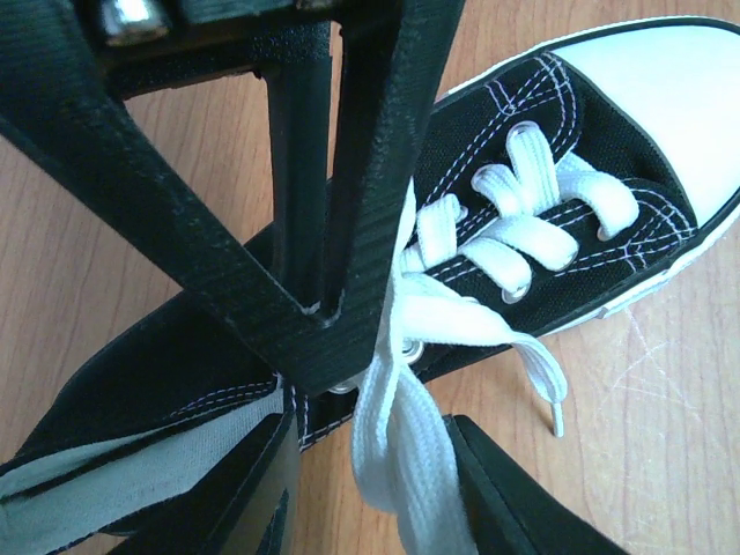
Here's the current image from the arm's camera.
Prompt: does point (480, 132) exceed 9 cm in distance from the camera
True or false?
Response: True.

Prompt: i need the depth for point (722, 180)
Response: 12.5 cm, roughly.

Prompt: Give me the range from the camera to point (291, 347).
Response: Its depth is about 7.8 cm.

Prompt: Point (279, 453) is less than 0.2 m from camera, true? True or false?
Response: True.

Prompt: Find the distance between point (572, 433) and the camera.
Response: 15.1 cm.

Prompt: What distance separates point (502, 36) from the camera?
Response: I'd say 18.3 cm.

